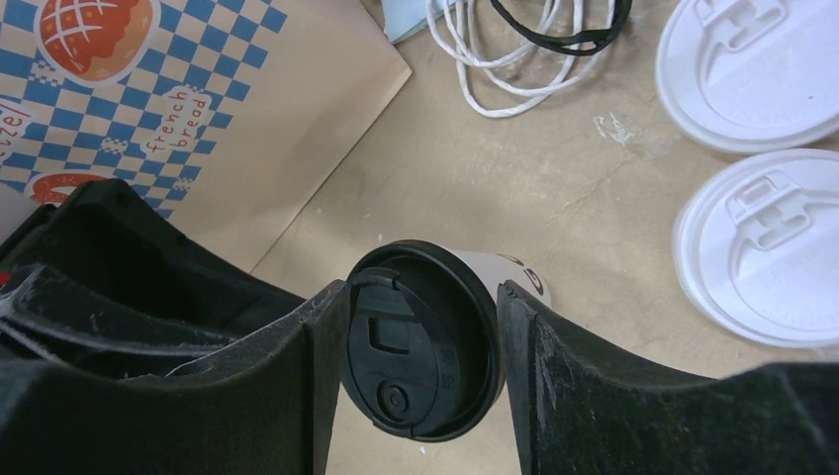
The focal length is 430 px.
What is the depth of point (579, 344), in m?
0.088
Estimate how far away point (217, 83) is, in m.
0.243
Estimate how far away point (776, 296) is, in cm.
18.6
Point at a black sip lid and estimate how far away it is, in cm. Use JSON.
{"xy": [423, 375], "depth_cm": 16.9}
